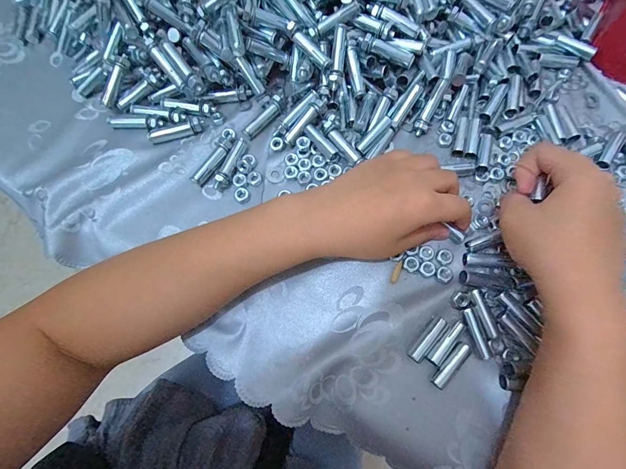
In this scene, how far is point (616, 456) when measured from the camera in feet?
0.576

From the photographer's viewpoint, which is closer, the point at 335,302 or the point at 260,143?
the point at 335,302

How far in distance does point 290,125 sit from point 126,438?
1.278ft

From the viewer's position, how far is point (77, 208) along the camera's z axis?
0.929 ft

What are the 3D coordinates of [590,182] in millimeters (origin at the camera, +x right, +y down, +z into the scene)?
(174, -32, 197)

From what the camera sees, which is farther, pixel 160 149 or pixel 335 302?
pixel 160 149

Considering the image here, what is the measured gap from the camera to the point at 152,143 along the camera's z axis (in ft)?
0.998

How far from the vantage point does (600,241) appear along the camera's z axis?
0.192m

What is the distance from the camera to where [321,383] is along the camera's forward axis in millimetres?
240

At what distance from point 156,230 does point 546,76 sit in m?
0.420

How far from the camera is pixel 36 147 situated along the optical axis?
0.307 meters

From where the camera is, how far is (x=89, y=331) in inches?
8.28

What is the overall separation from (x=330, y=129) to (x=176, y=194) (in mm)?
155

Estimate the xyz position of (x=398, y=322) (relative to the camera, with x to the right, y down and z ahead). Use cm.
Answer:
(6.7, 6.9, 24.8)

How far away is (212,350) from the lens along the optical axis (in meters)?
0.261

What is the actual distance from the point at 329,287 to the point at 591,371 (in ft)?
0.565

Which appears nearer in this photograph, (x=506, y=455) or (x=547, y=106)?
(x=506, y=455)

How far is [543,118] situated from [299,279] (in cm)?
27.9

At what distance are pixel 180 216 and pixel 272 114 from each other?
132 millimetres

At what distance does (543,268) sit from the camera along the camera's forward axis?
20.6 cm

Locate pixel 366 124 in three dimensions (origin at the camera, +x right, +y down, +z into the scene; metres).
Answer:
(0.050, -0.103, 0.294)
